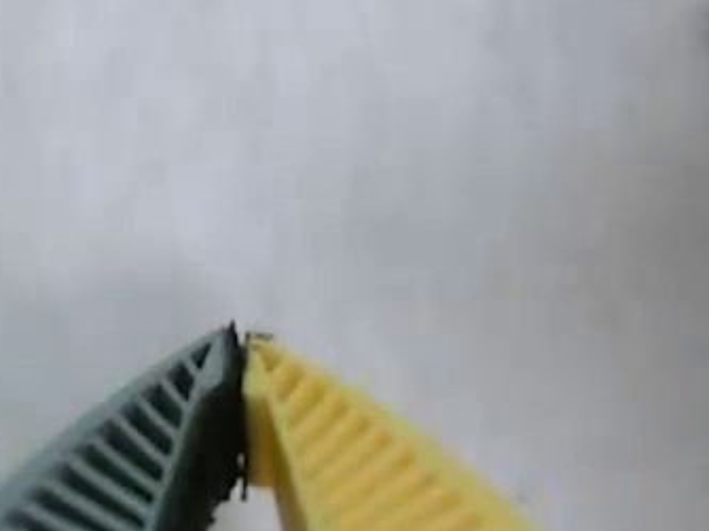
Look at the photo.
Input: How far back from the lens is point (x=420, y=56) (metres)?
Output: 0.151
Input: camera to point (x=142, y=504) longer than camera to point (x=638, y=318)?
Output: No
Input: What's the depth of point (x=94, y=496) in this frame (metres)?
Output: 0.097
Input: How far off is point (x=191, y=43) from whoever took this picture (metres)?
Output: 0.152
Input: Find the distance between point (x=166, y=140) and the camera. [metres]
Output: 0.150
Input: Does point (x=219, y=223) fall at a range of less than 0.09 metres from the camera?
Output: No
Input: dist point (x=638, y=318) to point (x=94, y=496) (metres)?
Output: 0.085
